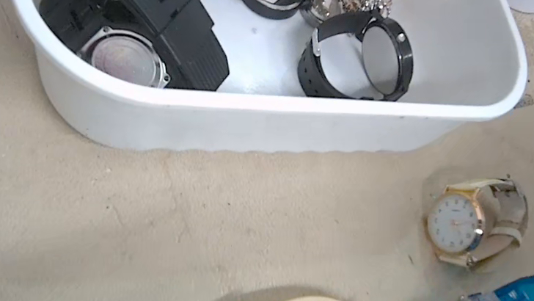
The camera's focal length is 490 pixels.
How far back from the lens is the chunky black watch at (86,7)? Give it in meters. The depth is 0.194m.
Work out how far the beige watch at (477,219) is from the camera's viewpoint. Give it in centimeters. The depth is 24.3cm.
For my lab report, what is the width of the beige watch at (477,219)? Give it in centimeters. The beige watch at (477,219): about 4.2cm.
